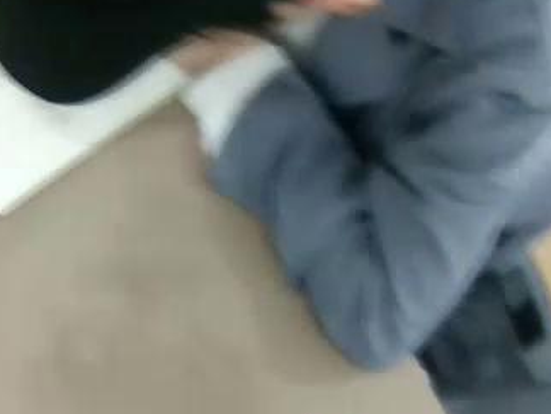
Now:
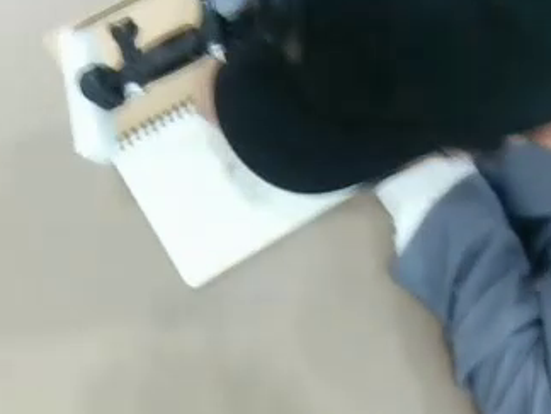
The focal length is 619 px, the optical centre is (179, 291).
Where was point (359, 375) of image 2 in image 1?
[181, 289]
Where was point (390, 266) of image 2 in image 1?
[205, 174]
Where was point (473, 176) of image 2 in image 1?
[288, 72]
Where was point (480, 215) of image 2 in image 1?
[295, 110]
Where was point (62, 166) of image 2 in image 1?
out of view
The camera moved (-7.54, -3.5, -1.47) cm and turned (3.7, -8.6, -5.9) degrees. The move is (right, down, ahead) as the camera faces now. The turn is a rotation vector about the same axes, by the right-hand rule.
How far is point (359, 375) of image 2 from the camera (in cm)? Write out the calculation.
Match in image 1: (181, 289)
Lens distortion: too large to triangulate
Estimated depth: about 49.1 cm
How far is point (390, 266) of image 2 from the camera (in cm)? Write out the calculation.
Match in image 1: (205, 174)
Lens distortion: too large to triangulate
Estimated depth: about 50.5 cm
